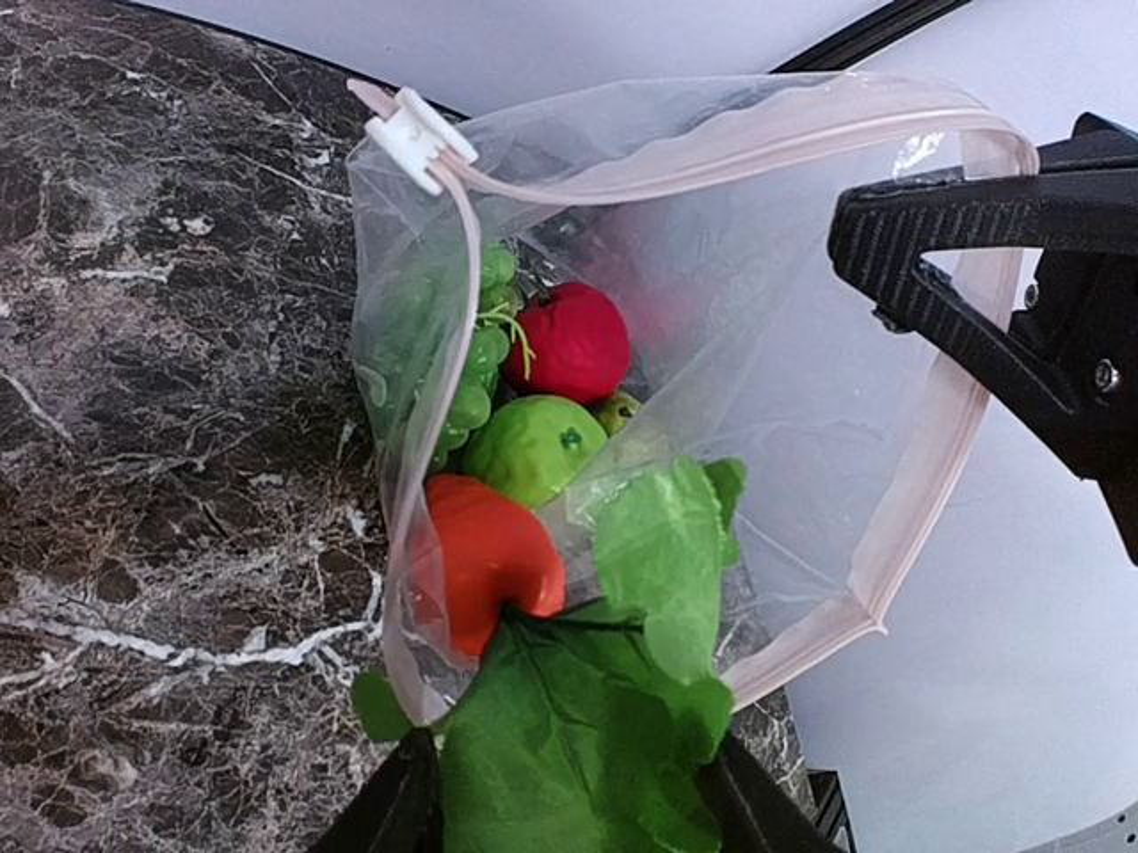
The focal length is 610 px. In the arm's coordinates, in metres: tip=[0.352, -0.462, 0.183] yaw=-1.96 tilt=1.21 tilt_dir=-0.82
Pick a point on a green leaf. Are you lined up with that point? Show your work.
Green leaf: at (575, 750)
Going straight down, the gripper lands at: (568, 752)
Error right in the image ≈ -0.008 m
Error up in the image ≈ 0.000 m
Image right, in the arm's axes = (cos(yaw), sin(yaw)) = (cos(-1.96), sin(-1.96)) = (-0.379, -0.925)
Image up, in the arm's axes = (-sin(yaw), cos(yaw)) = (0.925, -0.379)
Move = error right × image right + error up × image up = -0.008 × (-0.379, -0.925) + 0.000 × (0.925, -0.379) = (0.003, 0.007) m
Target = tip + move = (0.352, -0.462) + (0.003, 0.007) = (0.355, -0.455) m
Length of the move = √(0.003² + 0.007²) = 0.008 m
Lined up (within 0.02 m)? 0.008 < 0.02, so yes
